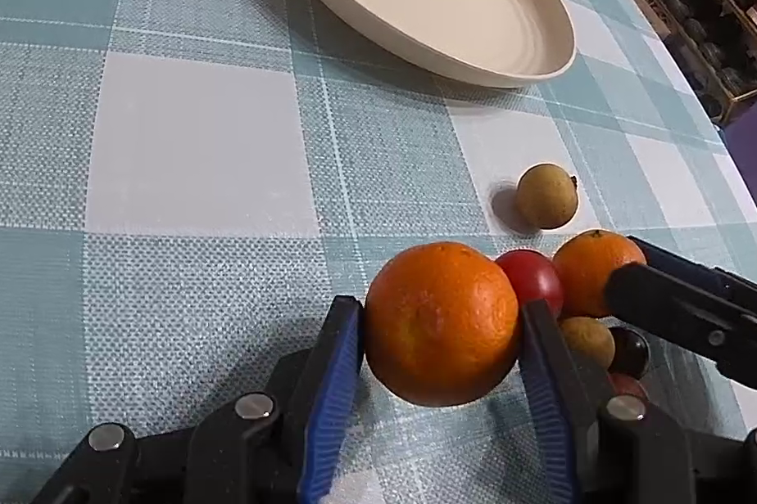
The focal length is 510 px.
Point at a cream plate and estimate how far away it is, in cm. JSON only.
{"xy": [483, 16], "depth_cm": 33.5}
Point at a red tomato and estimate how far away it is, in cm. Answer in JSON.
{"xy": [533, 275], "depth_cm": 16.2}
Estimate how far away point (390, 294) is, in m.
0.112
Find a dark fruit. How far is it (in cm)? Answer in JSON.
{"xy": [628, 345], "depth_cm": 17.7}
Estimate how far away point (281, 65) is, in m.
0.228
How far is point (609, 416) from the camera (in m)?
0.072
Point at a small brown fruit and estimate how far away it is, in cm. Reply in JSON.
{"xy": [546, 190], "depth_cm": 24.1}
